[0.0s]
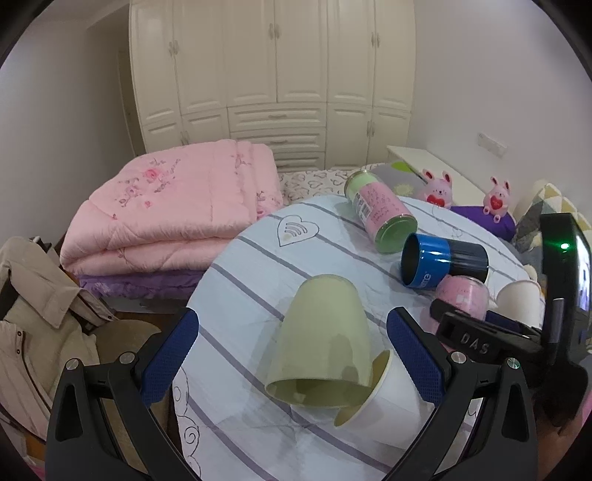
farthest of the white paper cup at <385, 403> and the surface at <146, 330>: The surface at <146, 330>
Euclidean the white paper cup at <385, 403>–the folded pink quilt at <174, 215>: 73 cm
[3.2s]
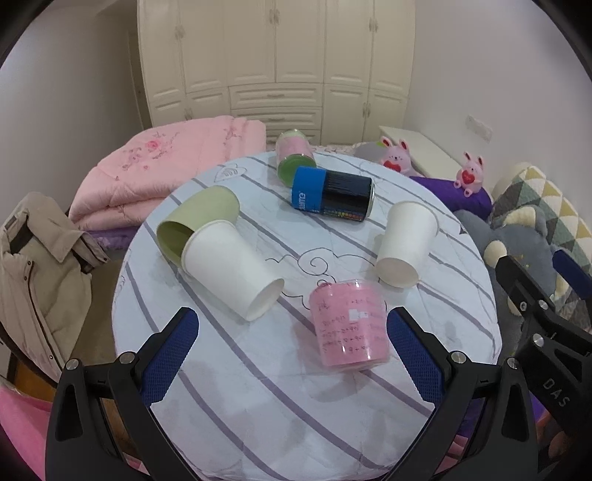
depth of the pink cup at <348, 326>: 16 cm
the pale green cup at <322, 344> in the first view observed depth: 13 cm
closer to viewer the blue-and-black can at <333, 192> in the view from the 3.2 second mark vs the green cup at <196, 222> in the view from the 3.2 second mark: The green cup
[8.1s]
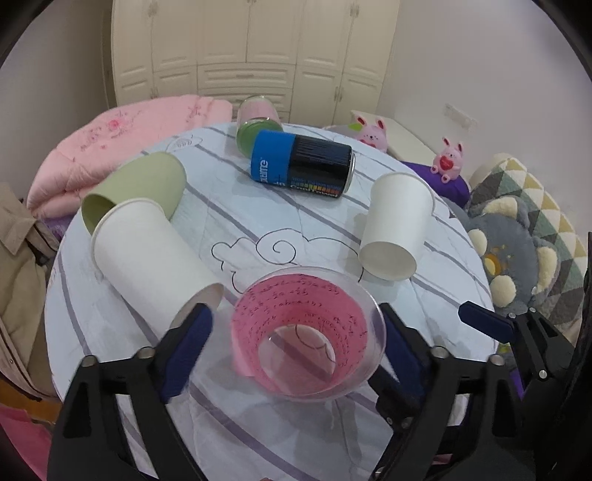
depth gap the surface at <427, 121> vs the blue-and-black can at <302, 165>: 92 cm
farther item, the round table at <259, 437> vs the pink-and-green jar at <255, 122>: The pink-and-green jar
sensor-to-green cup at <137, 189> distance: 15 cm
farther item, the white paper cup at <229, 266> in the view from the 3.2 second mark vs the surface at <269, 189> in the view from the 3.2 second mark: The surface at <269, 189> in the view from the 3.2 second mark
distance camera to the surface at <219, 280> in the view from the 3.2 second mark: 19 cm
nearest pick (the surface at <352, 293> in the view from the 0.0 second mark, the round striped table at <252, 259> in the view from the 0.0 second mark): The surface at <352, 293> in the view from the 0.0 second mark
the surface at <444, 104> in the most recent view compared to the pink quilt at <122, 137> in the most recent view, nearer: The pink quilt at <122, 137> in the most recent view
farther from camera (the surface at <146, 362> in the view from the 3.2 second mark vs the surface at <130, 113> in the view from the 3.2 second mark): The surface at <130, 113> in the view from the 3.2 second mark
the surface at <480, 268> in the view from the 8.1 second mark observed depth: 22 cm
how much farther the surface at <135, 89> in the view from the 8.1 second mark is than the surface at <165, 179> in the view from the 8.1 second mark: 107 cm
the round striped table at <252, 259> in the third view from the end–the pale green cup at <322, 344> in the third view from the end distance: 18 cm
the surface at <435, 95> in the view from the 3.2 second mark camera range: 117 cm
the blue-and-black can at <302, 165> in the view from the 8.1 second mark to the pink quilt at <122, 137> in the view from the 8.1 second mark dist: 91 cm
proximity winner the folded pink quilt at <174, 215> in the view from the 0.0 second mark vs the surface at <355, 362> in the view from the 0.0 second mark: The surface at <355, 362> in the view from the 0.0 second mark
